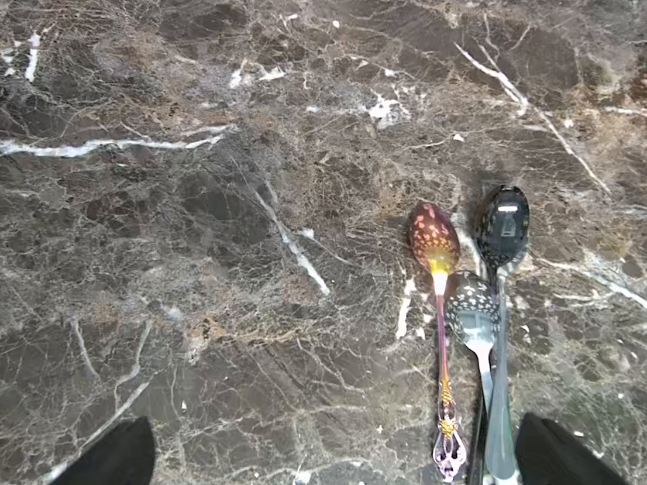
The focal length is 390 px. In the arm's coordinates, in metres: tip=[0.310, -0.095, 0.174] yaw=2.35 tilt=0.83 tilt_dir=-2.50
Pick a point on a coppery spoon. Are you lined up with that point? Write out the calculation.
Coppery spoon: pixel (443, 347)
Going straight down, the gripper lands at: (293, 393)
Error right in the image ≈ 0.097 m
Error up in the image ≈ 0.025 m
Image right, in the arm's axes = (cos(yaw), sin(yaw)) = (cos(2.35), sin(2.35)) = (-0.703, 0.711)
Image up, in the arm's axes = (-sin(yaw), cos(yaw)) = (-0.711, -0.703)
Move = error right × image right + error up × image up = 0.097 × (-0.703, 0.711) + 0.025 × (-0.711, -0.703) = (-0.086, 0.051) m
Goal = tip + move = (0.310, -0.095) + (-0.086, 0.051) = (0.224, -0.044) m
Length of the move = √((-0.086)² + 0.051²) = 0.100 m
Lined up (within 0.02 m)? 0.100 ≥ 0.02, so no
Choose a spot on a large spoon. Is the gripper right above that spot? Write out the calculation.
Large spoon: pixel (501, 420)
Going straight down, the gripper lands at: (293, 393)
Error right in the image ≈ 0.129 m
Error up in the image ≈ -0.015 m
Image right, in the arm's axes = (cos(yaw), sin(yaw)) = (cos(2.35), sin(2.35)) = (-0.703, 0.711)
Image up, in the arm's axes = (-sin(yaw), cos(yaw)) = (-0.711, -0.703)
Move = error right × image right + error up × image up = 0.129 × (-0.703, 0.711) + (-0.015) × (-0.711, -0.703) = (-0.080, 0.102) m
Goal = tip + move = (0.310, -0.095) + (-0.080, 0.102) = (0.230, 0.007) m
Length of the move = √((-0.080)² + 0.102²) = 0.130 m
Lined up (within 0.02 m)? 0.130 ≥ 0.02, so no
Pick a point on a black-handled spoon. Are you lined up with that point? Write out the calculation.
Black-handled spoon: pixel (475, 307)
Going straight down, the gripper lands at: (293, 393)
Error right in the image ≈ 0.126 m
Error up in the image ≈ 0.050 m
Image right, in the arm's axes = (cos(yaw), sin(yaw)) = (cos(2.35), sin(2.35)) = (-0.703, 0.711)
Image up, in the arm's axes = (-sin(yaw), cos(yaw)) = (-0.711, -0.703)
Move = error right × image right + error up × image up = 0.126 × (-0.703, 0.711) + 0.050 × (-0.711, -0.703) = (-0.124, 0.054) m
Goal = tip + move = (0.310, -0.095) + (-0.124, 0.054) = (0.186, -0.041) m
Length of the move = √((-0.124)² + 0.054²) = 0.135 m
Lined up (within 0.02 m)? 0.135 ≥ 0.02, so no
